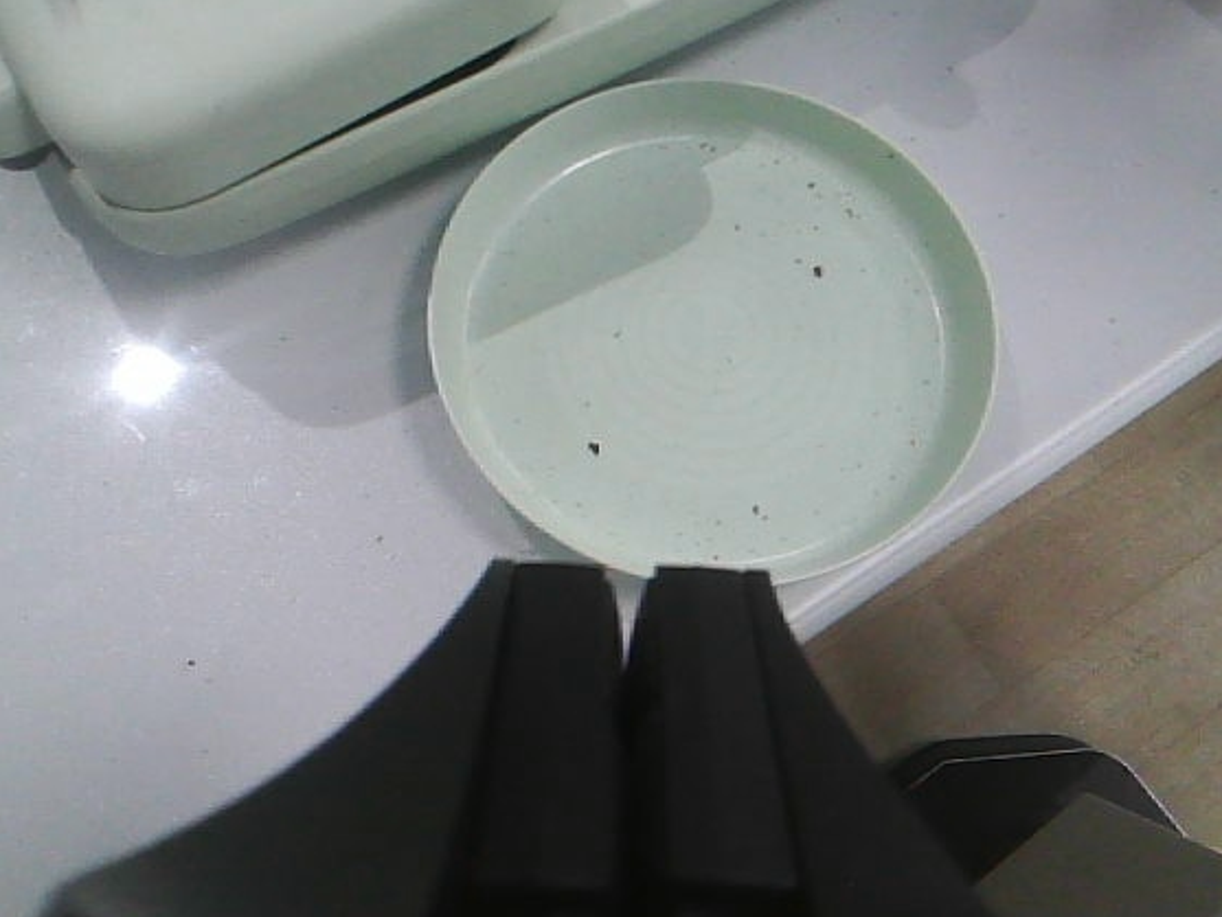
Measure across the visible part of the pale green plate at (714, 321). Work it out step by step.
True span ~ 18.7 cm
Edge pixels: (430, 316), (995, 342)
Apparent span = sqrt((995 - 430)**2 + (342 - 316)**2) = 566 px
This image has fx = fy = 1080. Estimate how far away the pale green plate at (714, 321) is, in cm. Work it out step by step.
Depth = focal length * true span / apparent span = 1080 * 18.7 / 566 = 35.7 cm
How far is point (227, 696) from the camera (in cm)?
31.8
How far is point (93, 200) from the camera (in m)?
0.31
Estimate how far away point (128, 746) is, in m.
0.31
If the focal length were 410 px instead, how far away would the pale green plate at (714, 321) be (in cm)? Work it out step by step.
Depth = focal length * true span / apparent span = 410 * 18.7 / 566 = 13.5 cm
